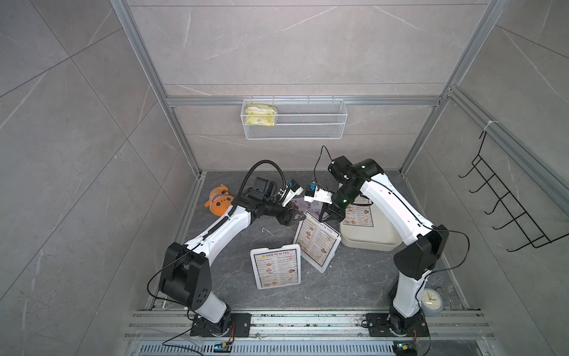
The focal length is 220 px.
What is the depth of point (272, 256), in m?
0.722
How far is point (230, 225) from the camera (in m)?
0.539
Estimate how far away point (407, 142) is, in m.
1.131
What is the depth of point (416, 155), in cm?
116.0
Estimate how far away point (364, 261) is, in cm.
90.5
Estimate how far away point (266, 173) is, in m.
1.225
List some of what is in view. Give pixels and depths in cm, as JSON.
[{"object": "front white menu holder", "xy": [276, 267], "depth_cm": 76.8}, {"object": "dim sum inn menu sheet", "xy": [279, 268], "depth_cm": 76.9}]
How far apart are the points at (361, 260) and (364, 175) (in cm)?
49.5
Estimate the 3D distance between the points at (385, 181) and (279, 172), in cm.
32.1
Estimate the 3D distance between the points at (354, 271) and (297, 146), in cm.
65.7
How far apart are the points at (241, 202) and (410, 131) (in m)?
0.932
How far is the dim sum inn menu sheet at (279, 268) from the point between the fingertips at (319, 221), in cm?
21.9
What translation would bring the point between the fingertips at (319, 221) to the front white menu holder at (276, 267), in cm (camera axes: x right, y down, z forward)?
-15.3, 16.6, 0.6
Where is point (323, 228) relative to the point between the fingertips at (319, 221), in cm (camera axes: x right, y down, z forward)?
1.4, 2.6, 0.3
